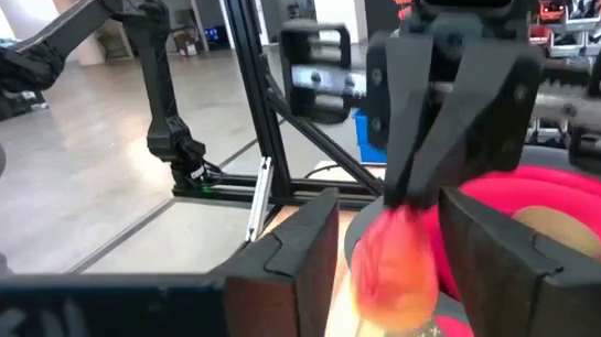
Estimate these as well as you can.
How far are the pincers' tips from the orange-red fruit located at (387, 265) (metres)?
Distance from the claw tips to the orange-red fruit located at (387, 265) is estimated at 0.019 metres.
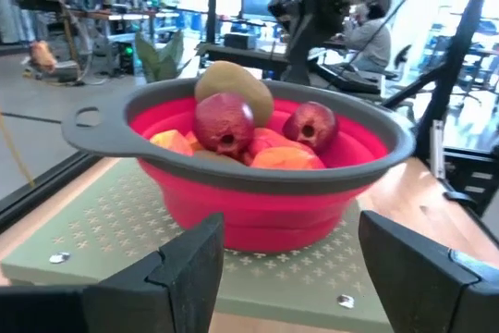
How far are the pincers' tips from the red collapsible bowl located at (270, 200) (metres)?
Distance from the claw tips to the red collapsible bowl located at (270, 200) is estimated at 0.035 metres.
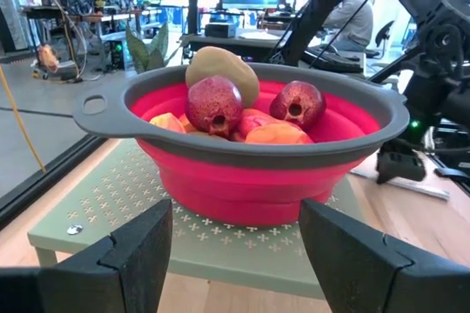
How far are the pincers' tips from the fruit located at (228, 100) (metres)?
Distance from the claw tips to the fruit located at (228, 100) is estimated at 0.118 metres.
